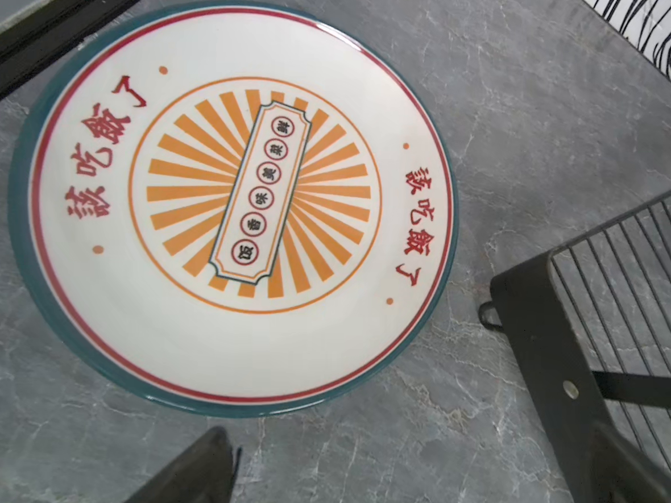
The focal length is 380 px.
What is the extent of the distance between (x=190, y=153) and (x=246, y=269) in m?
0.064

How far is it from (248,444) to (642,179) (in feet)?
1.108

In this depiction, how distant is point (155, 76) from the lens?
213mm

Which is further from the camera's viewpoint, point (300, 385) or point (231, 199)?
point (231, 199)

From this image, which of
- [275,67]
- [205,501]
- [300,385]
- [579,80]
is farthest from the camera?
[579,80]

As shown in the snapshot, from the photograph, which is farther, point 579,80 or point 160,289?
point 579,80

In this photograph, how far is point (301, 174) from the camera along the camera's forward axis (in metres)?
0.220

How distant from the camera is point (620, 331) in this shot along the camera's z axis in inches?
9.29

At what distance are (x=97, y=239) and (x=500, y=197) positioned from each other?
0.225m

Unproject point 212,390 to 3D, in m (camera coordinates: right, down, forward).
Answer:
(-0.048, 0.054, 0.178)

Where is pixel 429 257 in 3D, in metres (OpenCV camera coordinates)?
(0.054, 0.003, 0.208)

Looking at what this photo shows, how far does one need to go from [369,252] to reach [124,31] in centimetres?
15.9

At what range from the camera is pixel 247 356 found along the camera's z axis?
190 millimetres

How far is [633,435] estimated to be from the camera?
220 millimetres

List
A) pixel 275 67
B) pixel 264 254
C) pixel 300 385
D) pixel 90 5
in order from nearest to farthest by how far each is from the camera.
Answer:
pixel 300 385
pixel 264 254
pixel 275 67
pixel 90 5

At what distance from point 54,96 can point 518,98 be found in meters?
0.279

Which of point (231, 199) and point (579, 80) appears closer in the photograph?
point (231, 199)

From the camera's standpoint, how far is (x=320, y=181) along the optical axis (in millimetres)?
221

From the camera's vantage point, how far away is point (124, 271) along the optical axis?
193 millimetres

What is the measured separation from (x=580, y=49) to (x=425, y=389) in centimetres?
30.9

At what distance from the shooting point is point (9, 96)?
0.699 ft

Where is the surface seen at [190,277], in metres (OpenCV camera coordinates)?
(-0.066, 0.011, 0.201)

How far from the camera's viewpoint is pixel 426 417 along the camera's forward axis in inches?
8.13
